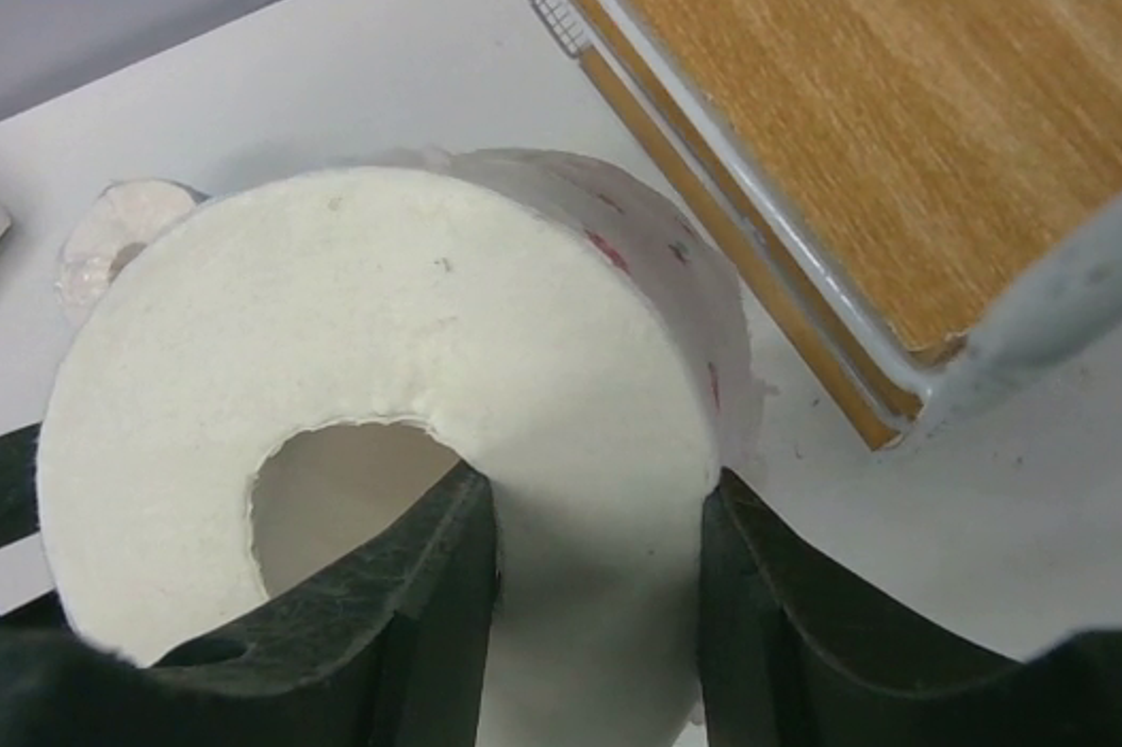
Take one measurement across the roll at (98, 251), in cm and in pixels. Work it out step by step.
Real size: about 9.1 cm
Edge pixels: (57, 294), (167, 181)
Size in the image = sqrt((167 - 57)^2 + (294 - 181)^2) = 158 px
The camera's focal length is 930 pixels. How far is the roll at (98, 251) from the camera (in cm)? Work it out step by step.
Distance from the camera = focal length * real size / size in the image = 930 * 9.1 / 158 = 53.6 cm
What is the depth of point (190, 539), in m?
0.140
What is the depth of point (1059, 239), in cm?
9.9
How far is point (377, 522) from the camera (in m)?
0.155
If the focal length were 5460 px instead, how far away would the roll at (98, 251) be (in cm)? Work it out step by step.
Distance from the camera = focal length * real size / size in the image = 5460 * 9.1 / 158 = 314.5 cm
